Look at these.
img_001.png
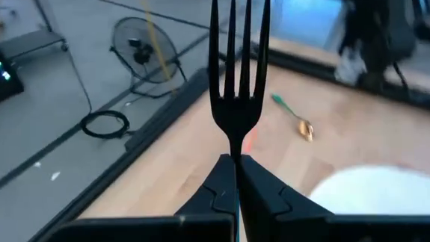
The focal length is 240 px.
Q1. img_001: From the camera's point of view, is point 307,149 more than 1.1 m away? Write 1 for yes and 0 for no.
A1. 0

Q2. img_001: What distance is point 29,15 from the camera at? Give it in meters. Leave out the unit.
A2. 3.17

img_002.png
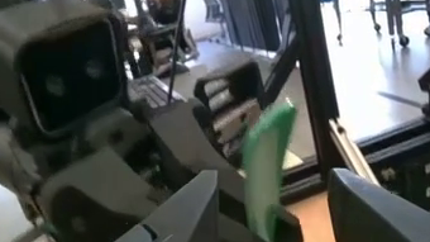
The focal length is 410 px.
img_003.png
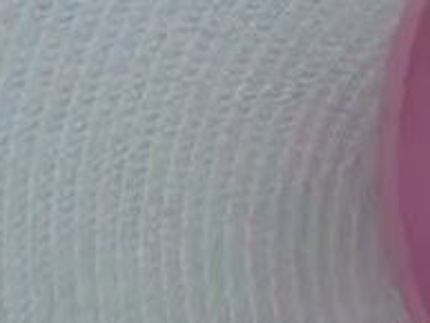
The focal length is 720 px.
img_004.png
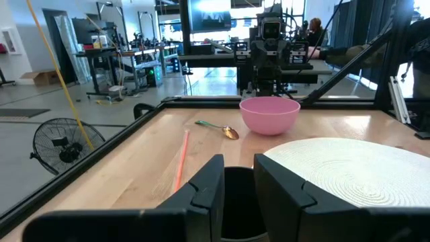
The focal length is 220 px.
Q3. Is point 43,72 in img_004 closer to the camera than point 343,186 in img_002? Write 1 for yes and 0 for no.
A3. 0

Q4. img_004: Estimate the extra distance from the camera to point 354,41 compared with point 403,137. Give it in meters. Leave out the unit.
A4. 3.28

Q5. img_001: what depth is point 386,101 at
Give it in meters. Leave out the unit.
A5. 0.61

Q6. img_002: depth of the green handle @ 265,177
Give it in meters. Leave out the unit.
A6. 0.11

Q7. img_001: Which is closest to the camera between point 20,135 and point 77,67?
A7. point 20,135

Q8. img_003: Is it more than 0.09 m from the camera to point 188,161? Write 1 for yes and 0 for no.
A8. 1

